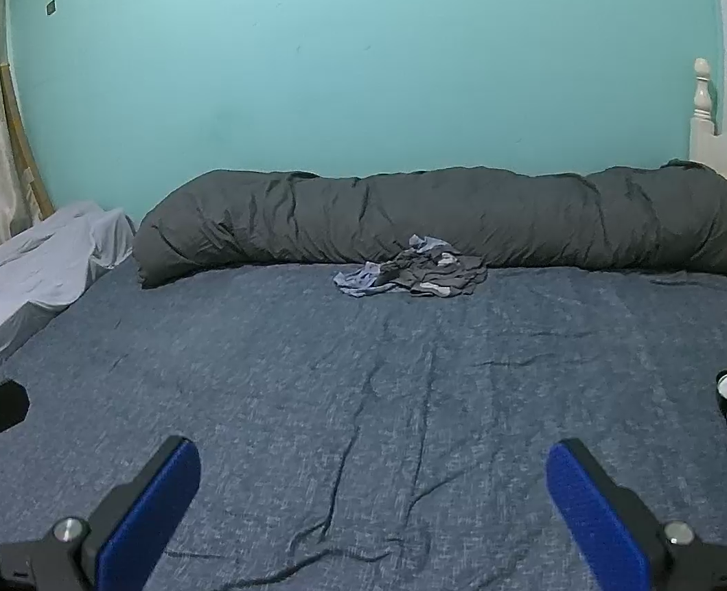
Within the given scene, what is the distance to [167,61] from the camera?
1.264 m

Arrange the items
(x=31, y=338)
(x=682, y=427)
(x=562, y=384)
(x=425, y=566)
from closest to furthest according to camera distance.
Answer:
(x=425, y=566)
(x=682, y=427)
(x=562, y=384)
(x=31, y=338)

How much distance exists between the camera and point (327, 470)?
564mm

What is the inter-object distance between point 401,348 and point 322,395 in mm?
185

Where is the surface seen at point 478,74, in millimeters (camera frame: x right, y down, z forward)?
(341, -677, 1123)

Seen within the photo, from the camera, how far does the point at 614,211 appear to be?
35.51 inches

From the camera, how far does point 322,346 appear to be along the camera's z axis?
2.697 ft

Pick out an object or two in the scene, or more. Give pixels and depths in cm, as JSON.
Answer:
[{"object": "pale bedding", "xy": [25, 276], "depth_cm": 110.0}]

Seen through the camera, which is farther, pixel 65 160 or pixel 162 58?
pixel 65 160

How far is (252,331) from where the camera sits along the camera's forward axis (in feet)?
2.933

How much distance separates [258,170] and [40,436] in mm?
1115

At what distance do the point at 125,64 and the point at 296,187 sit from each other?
95.4cm

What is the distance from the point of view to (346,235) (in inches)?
42.70

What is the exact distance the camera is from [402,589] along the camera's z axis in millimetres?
399

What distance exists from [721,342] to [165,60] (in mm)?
1867

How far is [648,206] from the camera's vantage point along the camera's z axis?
0.856 m

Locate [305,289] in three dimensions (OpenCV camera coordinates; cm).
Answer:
(-14.0, -1.5, 102.2)

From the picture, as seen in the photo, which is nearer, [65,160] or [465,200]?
[465,200]
